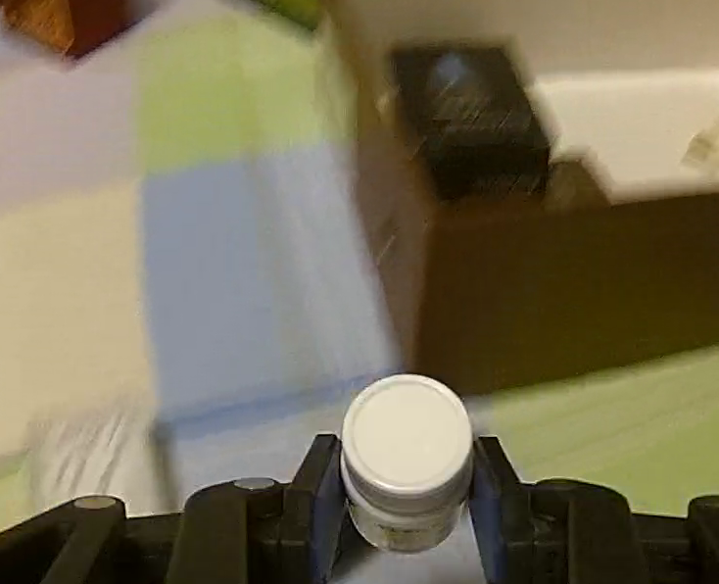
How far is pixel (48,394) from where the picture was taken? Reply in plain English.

It's 32.8 centimeters away.

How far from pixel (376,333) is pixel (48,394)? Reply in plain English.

Close to 16.3 centimeters.

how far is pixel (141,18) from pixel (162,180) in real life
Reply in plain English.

Just about 21.4 centimeters.

